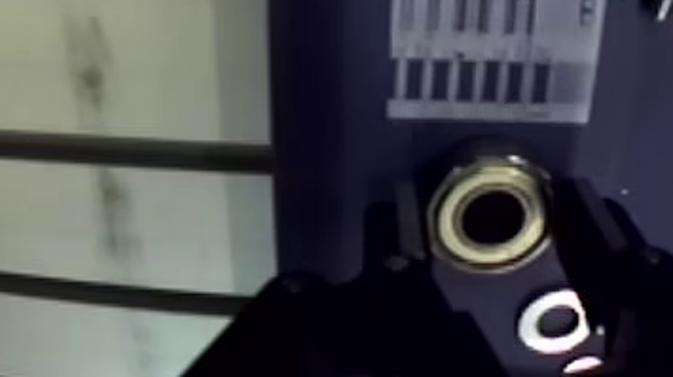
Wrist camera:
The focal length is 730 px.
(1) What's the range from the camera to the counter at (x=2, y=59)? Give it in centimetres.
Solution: 18 centimetres.
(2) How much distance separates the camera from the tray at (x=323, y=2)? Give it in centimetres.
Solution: 16 centimetres.
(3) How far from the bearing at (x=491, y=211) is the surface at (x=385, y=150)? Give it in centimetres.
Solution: 3 centimetres.
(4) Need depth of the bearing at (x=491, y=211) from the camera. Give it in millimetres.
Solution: 178 millimetres.
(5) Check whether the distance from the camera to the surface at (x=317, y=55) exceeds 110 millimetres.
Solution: Yes.
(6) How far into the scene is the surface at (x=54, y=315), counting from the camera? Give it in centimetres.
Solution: 22 centimetres.
